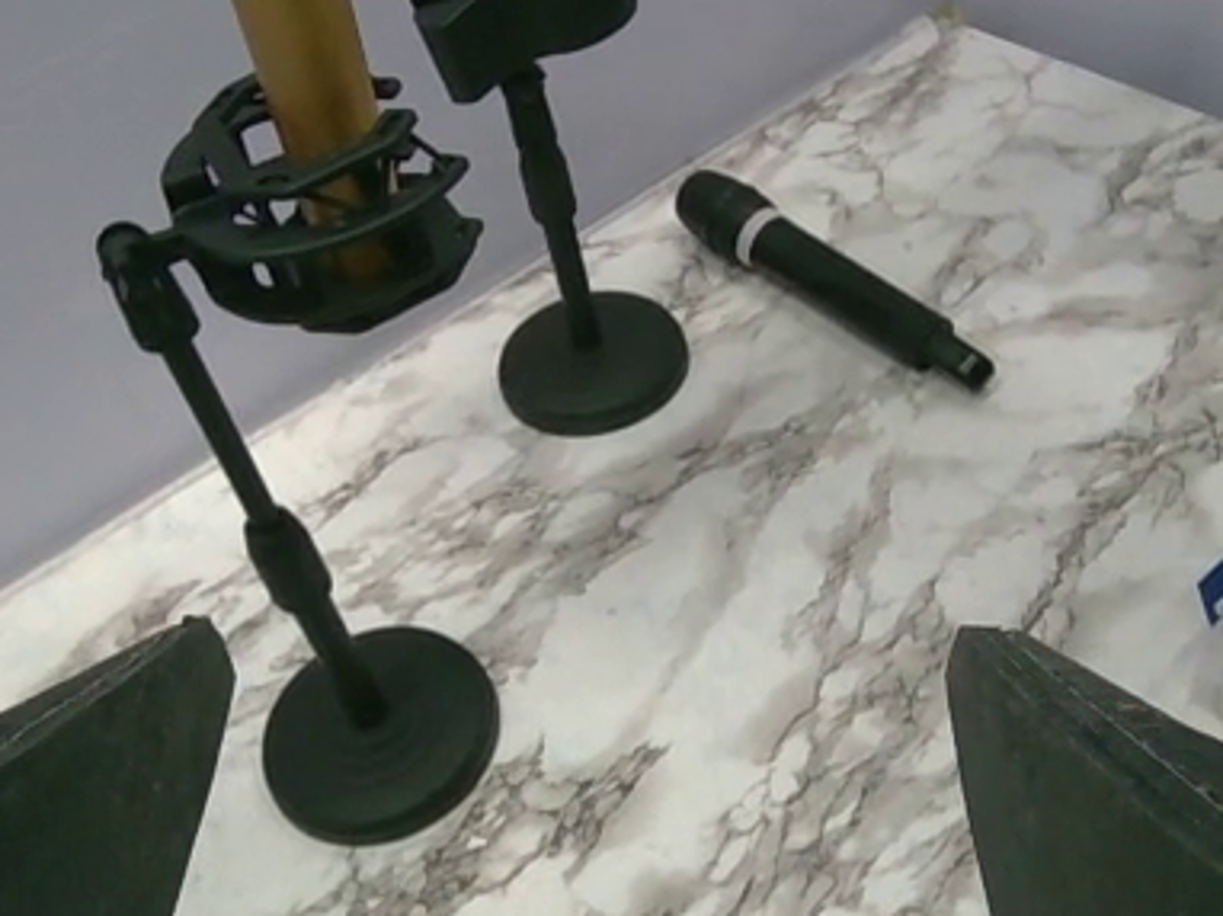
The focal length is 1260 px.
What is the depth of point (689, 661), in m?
0.585
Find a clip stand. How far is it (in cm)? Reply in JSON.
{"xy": [600, 360], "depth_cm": 71.1}
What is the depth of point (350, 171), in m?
0.358
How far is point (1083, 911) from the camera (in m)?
0.106
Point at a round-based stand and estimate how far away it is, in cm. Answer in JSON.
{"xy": [353, 786], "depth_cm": 54.9}
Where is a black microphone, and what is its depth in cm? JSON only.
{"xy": [721, 209], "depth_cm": 76.0}
